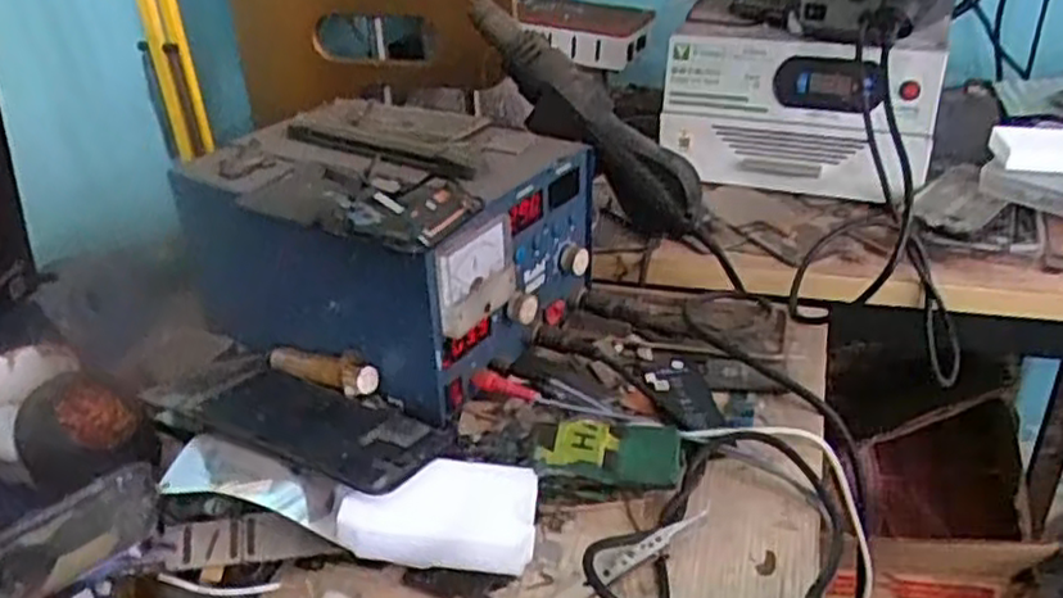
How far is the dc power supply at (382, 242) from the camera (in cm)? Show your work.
Endpoints: (183, 234), (592, 234)
Physical span ≈ 28.6 cm
Span in the image = 592 - 183 = 409 px
Focal length ≈ 880 px
Depth = focal length · physical span / span in the image = 880 · 28.6 / 409 = 61.5 cm
